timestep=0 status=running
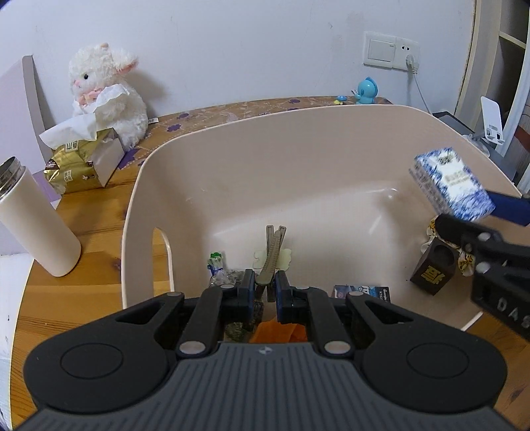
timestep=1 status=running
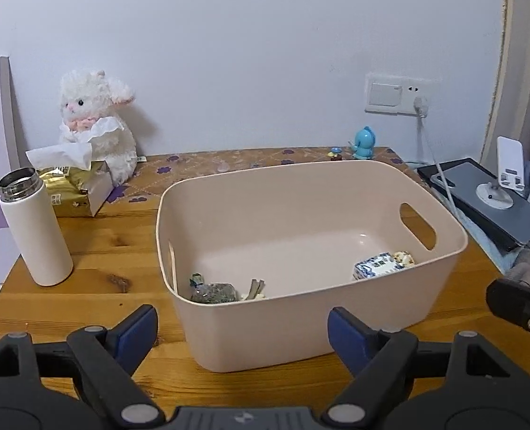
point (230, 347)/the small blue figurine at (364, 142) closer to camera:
Point (230, 347).
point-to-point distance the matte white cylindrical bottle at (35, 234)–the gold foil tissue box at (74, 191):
18.3 centimeters.
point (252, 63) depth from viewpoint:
67.3 centimeters.
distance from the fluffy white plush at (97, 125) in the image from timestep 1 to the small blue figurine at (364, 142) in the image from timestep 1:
53.2 centimeters.
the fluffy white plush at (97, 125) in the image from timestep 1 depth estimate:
57.3 centimeters.
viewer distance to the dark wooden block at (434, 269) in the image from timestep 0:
17.7 centimeters.
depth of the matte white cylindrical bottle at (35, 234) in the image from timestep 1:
36.2 centimeters.
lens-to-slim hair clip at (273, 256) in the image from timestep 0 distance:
16.8 centimeters.
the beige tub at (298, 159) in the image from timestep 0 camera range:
24.3 centimeters.
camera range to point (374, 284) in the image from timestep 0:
21.7 centimeters.
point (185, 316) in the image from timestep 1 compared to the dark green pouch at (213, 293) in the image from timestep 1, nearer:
Point (185, 316) in the image from timestep 1.
